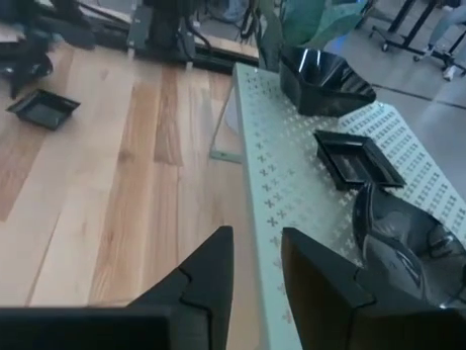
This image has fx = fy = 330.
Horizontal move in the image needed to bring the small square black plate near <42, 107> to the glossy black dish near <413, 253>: right.
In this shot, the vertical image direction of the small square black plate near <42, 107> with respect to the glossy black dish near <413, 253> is up.
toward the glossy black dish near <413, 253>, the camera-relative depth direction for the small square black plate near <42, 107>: closer
